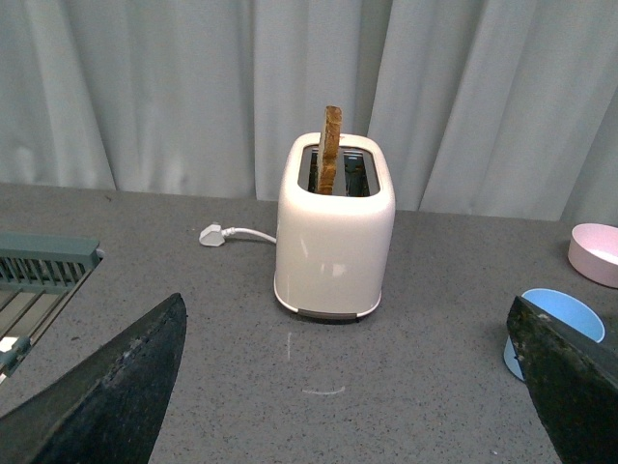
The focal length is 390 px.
Please tell me the depth of the spot at pixel (18,281) as seen from the camera. Use a full sentence. -> The spot at pixel (18,281) lies at roughly 589 mm from the camera.
In the actual world, the spot at pixel (604,96) is how far from the spot at pixel (18,281)? Use a full sentence. -> The spot at pixel (604,96) and the spot at pixel (18,281) sit about 949 mm from each other.
What is the distance between the camera and the spot at pixel (480,59)? Use a full sentence. -> The distance between the lens and the spot at pixel (480,59) is 556 mm.
How long would a straight line from the spot at pixel (217,287) to the spot at pixel (480,59) be? Use a full sentence. -> In the real scene, the spot at pixel (217,287) and the spot at pixel (480,59) are separated by 497 mm, point to point.
How far away from the viewer does the spot at pixel (381,373) sit? Use a full sentence. -> Along the camera's viewing axis, the spot at pixel (381,373) is 420 mm out.
For this image, determine the depth of the spot at pixel (604,96). Use a full sentence. -> The spot at pixel (604,96) is at a depth of 590 mm.
